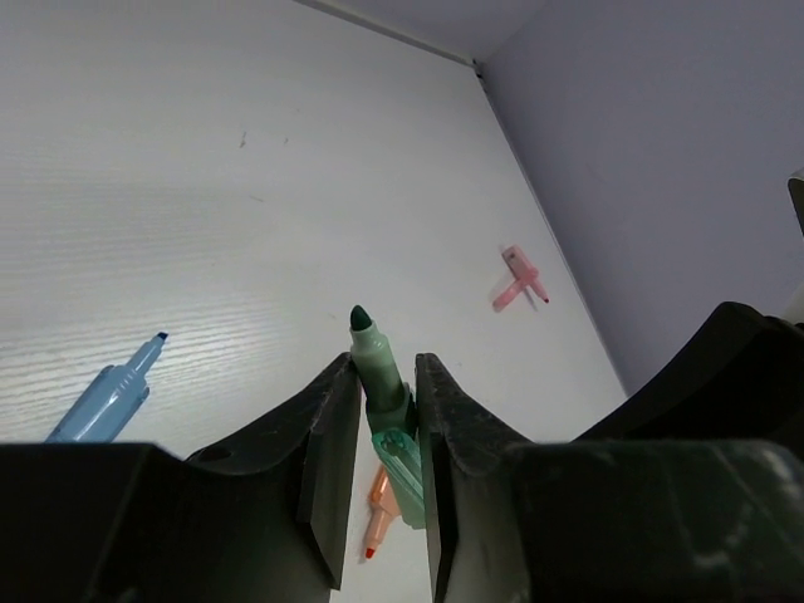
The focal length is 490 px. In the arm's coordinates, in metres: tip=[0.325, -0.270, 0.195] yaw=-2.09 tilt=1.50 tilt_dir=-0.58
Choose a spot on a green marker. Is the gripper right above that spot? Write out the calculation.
Green marker: pixel (390, 398)
Where the gripper would land: (184, 480)
Offset right in the image: about -0.004 m
Offset up in the image: about -0.015 m, after correcting for the viewing angle (in raw pixels, the point is above the landing spot)
Image right, in the arm's axes = (cos(yaw), sin(yaw)) = (cos(-2.09), sin(-2.09)) = (-0.496, -0.868)
Image up, in the arm's axes = (-sin(yaw), cos(yaw)) = (0.868, -0.496)
Move = offset right * image right + offset up * image up = -0.004 * (-0.496, -0.868) + (-0.015) * (0.868, -0.496) = (-0.011, 0.011) m
Target = tip + move = (0.325, -0.270) + (-0.011, 0.011) = (0.314, -0.259) m
Length of the move = sqrt((-0.011)^2 + 0.011^2) = 0.016 m
Lined up (within 0.02 m)? 0.016 < 0.02, so yes
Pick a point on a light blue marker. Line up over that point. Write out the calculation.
Light blue marker: pixel (98, 415)
Where the gripper would land: (184, 480)
Offset right in the image: about -0.052 m
Offset up in the image: about 0.021 m
Image right, in the arm's axes = (cos(yaw), sin(yaw)) = (cos(-2.09), sin(-2.09)) = (-0.496, -0.868)
Image up, in the arm's axes = (-sin(yaw), cos(yaw)) = (0.868, -0.496)
Move = offset right * image right + offset up * image up = -0.052 * (-0.496, -0.868) + 0.021 * (0.868, -0.496) = (0.044, 0.035) m
Target = tip + move = (0.325, -0.270) + (0.044, 0.035) = (0.369, -0.235) m
Length of the move = sqrt(0.044^2 + 0.035^2) = 0.056 m
Already lined up (within 0.02 m)? 0.056 >= 0.02, so no
